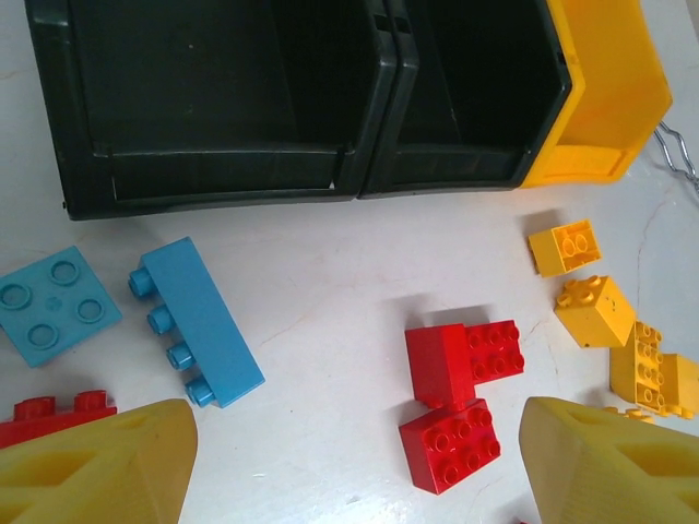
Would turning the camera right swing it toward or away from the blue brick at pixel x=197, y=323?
Away from.

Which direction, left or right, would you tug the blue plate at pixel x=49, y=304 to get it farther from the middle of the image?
Left.

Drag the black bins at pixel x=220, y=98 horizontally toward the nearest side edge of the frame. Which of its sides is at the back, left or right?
Right.

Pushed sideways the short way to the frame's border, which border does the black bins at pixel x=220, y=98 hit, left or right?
Left.

